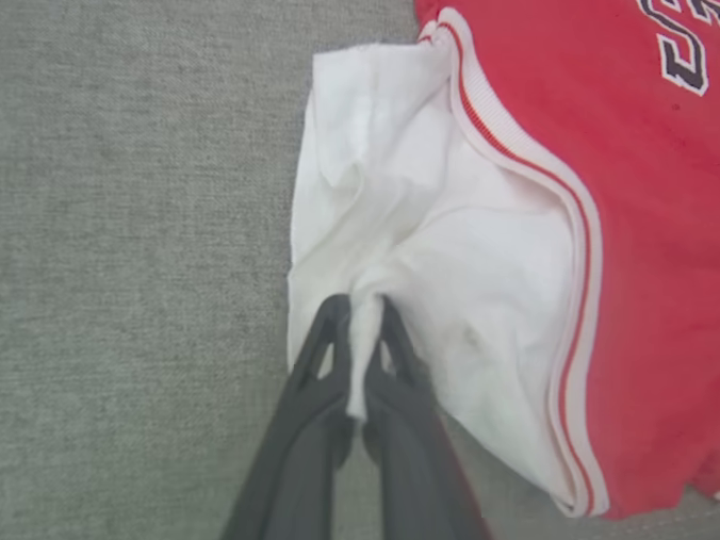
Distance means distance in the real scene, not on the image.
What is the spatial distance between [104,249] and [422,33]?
12.0 centimetres

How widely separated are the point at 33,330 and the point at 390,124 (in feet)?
0.346

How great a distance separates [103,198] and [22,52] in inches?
2.00

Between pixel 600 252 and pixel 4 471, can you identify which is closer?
pixel 4 471

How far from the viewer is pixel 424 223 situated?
14.4 centimetres

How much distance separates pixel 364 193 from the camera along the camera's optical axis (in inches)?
5.29

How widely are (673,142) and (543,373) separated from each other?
4.36 inches

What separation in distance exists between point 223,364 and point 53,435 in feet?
0.137

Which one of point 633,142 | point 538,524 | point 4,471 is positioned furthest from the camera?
point 633,142

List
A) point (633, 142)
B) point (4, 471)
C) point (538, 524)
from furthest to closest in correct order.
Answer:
1. point (633, 142)
2. point (538, 524)
3. point (4, 471)

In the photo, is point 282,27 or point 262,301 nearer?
point 262,301

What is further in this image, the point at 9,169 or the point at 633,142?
the point at 633,142

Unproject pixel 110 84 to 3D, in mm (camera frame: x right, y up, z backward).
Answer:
(-71, 53, -150)

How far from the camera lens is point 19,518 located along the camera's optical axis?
0.119 metres

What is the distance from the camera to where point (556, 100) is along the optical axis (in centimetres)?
17.8

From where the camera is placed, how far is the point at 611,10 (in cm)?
20.3

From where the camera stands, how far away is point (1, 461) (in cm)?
12.1

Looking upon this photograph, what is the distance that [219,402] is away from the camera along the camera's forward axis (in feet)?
0.442

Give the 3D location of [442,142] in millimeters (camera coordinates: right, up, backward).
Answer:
(24, 38, -154)

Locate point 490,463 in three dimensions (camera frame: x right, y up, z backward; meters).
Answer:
(0.037, -0.055, -0.147)

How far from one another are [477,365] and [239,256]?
70 mm

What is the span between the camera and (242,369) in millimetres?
138

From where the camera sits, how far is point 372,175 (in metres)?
0.136
